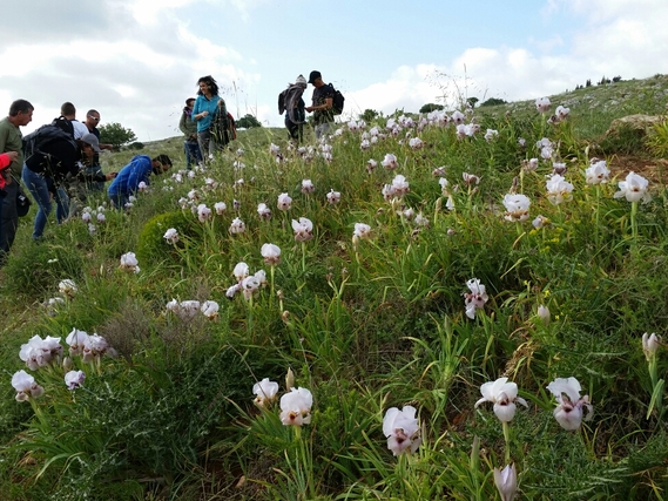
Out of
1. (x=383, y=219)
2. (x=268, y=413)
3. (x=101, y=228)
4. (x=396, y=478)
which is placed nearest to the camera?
(x=396, y=478)

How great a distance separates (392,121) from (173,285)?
3.35 metres

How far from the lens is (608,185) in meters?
3.40

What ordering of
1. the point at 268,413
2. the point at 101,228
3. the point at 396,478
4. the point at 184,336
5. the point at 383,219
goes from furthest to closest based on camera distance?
the point at 101,228, the point at 383,219, the point at 184,336, the point at 268,413, the point at 396,478

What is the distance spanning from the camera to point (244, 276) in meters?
3.29

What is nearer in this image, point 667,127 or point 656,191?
point 656,191

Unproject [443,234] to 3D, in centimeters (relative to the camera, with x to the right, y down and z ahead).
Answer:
(66, -10, 342)

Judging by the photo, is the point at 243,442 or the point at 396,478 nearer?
the point at 396,478

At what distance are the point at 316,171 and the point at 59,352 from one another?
336cm

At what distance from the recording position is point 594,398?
221 cm

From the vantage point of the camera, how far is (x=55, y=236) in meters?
6.94

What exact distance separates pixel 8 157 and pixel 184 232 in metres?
2.17

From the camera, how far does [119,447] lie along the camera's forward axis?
2.71 m

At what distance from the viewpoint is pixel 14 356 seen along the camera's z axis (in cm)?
401

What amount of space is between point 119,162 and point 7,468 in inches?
700

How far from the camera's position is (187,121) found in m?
10.6

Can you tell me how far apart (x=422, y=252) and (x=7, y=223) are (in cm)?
568

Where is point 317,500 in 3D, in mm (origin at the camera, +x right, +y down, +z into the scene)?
(-63, 969, 2196)

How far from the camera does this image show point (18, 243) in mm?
8007

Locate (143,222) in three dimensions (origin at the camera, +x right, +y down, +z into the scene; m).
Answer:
(-2.22, -0.33, 6.70)

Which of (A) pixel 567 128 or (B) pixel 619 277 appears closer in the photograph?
(B) pixel 619 277

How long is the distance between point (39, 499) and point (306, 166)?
3.94m

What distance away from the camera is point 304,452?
2280 millimetres
